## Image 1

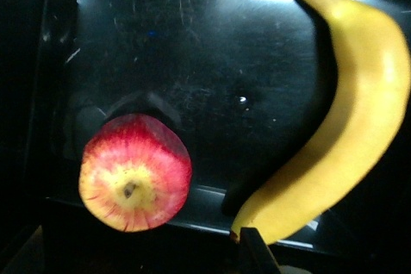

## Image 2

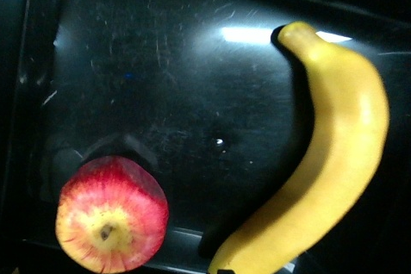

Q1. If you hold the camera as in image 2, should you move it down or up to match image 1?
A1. down

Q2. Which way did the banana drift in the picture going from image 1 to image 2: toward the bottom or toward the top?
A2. toward the bottom

